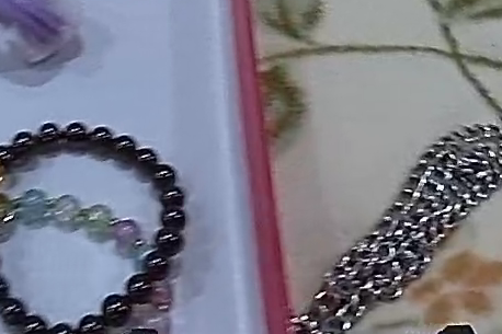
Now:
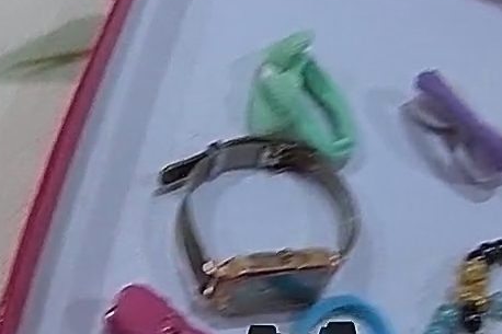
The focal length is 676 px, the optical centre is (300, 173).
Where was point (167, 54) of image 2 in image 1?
out of view
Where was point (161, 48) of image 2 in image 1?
out of view
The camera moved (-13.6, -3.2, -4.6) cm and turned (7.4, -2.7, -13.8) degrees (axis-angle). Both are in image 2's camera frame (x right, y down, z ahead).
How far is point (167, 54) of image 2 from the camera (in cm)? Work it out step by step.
Match in image 1: out of view, so can't triangulate
Estimated depth: about 24.6 cm
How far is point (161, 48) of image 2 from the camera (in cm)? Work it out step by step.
Match in image 1: out of view, so can't triangulate
Estimated depth: about 24.7 cm
